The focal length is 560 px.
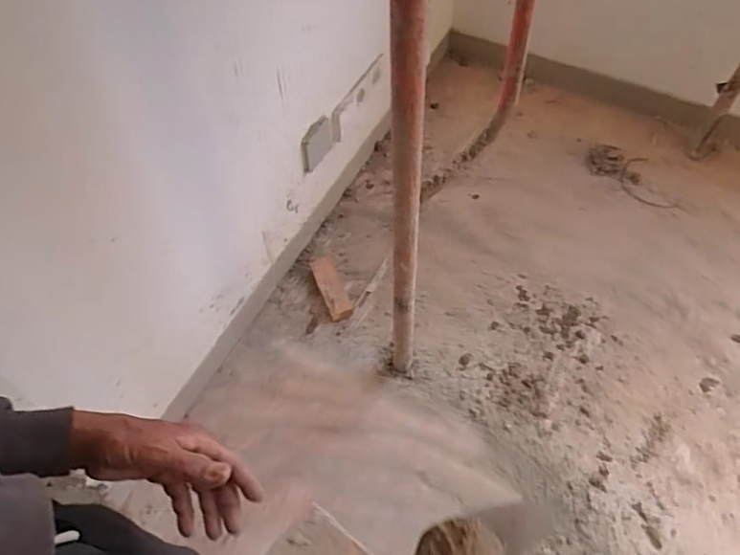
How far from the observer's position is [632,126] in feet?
5.463

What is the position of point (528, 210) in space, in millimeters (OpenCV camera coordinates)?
(436, -183, 1536)

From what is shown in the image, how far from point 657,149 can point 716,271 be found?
1.351 feet

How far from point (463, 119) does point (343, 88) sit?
503 mm

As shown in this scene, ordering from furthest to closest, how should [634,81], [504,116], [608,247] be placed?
1. [634,81]
2. [608,247]
3. [504,116]

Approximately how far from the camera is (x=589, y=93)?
66.39 inches

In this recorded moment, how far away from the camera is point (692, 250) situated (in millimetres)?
1472

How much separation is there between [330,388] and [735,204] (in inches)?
47.65

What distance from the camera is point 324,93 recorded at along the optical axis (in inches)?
48.22

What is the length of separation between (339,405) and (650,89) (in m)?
1.276

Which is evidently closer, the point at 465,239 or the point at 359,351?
the point at 359,351

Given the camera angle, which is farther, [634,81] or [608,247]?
[634,81]

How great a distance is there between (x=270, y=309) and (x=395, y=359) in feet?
1.102

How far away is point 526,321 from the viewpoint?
1365mm

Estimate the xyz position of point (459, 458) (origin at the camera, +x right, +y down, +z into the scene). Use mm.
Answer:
(190, 386, 1191)

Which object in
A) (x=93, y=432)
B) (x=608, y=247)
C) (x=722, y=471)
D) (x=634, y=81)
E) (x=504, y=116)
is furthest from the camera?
(x=634, y=81)

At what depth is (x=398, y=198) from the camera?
2.728ft

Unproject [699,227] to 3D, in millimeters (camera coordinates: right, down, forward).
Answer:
(888, -135, 1508)

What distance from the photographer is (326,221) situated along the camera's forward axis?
58.96 inches

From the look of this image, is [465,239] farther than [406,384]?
Yes

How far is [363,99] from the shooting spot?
4.548 ft

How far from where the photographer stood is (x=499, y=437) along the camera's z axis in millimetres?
1206

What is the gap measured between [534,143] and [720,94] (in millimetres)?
479
